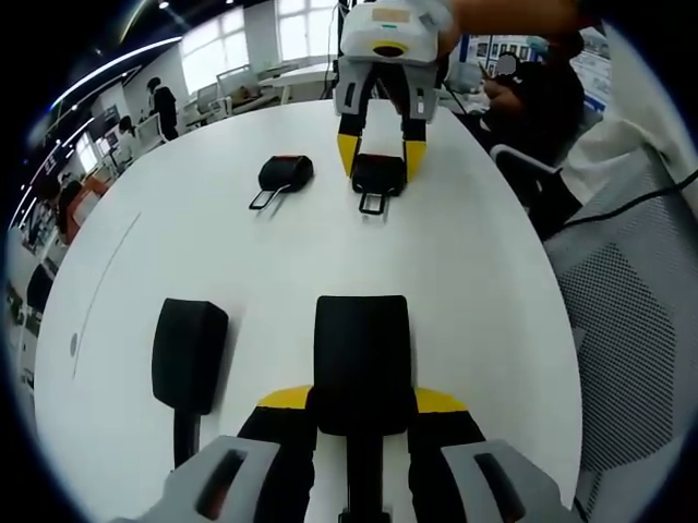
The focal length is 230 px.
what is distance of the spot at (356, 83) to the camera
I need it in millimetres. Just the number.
162
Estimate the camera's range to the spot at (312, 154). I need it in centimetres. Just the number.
27
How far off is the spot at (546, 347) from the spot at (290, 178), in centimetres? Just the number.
28
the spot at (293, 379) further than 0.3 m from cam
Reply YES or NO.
NO
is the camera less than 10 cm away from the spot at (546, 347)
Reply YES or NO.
NO
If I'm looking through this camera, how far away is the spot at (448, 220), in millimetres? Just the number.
200
